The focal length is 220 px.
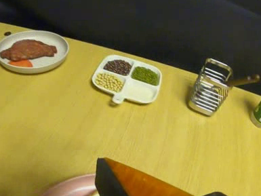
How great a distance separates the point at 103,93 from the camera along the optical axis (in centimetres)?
50.5

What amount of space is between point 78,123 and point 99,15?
0.41m

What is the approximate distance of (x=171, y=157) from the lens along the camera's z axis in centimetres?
40.7

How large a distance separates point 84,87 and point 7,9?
492mm

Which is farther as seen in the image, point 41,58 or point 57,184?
point 41,58

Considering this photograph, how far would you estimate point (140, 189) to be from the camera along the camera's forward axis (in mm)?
112

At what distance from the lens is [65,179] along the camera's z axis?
31.5 centimetres

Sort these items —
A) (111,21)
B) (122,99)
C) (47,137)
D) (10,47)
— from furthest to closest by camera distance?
(111,21) > (10,47) > (122,99) > (47,137)

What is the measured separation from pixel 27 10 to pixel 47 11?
0.08 metres

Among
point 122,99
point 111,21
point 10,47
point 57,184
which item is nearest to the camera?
point 57,184

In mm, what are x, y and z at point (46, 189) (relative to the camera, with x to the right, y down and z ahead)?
(-111, 160, 291)

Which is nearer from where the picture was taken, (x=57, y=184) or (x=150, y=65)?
(x=57, y=184)

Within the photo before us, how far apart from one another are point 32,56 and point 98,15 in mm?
258

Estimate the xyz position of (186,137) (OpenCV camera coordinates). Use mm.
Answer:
(124, 93, 458)

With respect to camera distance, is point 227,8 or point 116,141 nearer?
point 116,141

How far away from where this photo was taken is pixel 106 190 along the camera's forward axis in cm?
12.8

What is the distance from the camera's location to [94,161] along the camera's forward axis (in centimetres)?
35.9

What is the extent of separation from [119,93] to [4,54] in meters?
0.32

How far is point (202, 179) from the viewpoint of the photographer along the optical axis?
379 mm

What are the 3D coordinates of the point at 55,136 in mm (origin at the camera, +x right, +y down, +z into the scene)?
(-129, 80, 377)

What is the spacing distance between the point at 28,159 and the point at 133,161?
0.18 meters

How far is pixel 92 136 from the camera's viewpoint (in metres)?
0.40

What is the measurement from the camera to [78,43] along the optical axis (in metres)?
0.66
